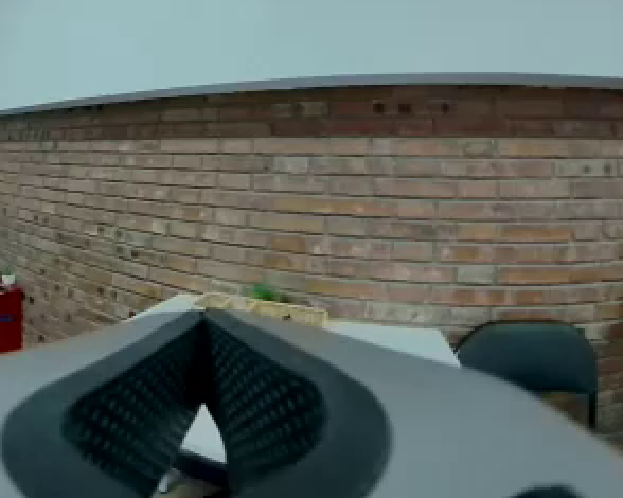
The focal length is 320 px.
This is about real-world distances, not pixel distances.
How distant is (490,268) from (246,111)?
0.859 m

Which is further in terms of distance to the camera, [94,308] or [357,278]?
[94,308]

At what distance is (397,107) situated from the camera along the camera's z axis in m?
0.896

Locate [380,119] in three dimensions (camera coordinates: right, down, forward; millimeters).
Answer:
(214, -360, 906)

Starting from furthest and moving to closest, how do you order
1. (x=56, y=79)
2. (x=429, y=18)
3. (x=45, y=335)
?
(x=45, y=335)
(x=56, y=79)
(x=429, y=18)

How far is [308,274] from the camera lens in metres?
0.993

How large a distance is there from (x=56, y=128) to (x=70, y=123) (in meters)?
0.103

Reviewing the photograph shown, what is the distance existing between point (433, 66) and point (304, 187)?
0.483 m

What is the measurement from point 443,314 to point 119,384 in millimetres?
1002

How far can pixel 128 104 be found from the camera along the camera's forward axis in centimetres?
97.9

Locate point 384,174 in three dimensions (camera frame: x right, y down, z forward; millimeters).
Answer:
(214, -203, 930)

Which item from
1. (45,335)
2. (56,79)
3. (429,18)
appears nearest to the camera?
(429,18)

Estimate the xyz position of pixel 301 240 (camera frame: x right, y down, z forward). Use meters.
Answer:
(-0.027, -0.024, 0.981)

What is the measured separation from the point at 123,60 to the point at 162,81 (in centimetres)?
19.7

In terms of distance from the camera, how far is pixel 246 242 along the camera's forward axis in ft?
3.284

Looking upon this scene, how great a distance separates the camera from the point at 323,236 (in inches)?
38.28

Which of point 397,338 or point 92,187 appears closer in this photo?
point 397,338

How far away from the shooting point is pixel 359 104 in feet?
2.971

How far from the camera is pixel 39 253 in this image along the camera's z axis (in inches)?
44.29

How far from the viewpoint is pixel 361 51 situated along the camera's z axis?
746 millimetres

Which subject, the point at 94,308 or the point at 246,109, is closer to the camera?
the point at 246,109

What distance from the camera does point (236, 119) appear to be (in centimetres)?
94.8

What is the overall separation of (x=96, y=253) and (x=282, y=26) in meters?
1.070
